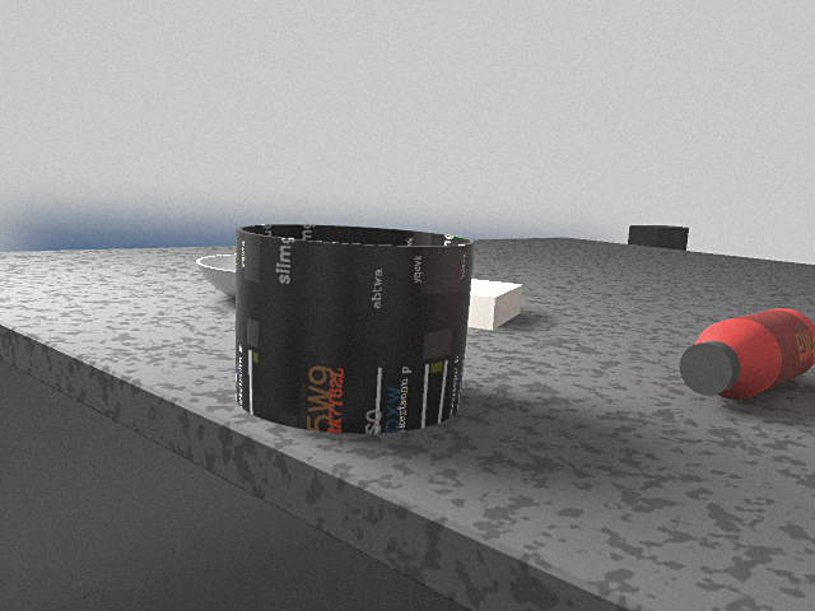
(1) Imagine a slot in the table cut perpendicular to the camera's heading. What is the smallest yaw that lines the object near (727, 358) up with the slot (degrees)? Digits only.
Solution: 47
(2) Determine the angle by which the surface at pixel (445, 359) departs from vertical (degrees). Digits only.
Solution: 2
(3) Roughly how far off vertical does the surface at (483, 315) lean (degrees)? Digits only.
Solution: 0
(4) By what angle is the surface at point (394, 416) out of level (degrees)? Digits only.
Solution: 88
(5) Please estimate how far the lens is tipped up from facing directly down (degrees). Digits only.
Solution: 81
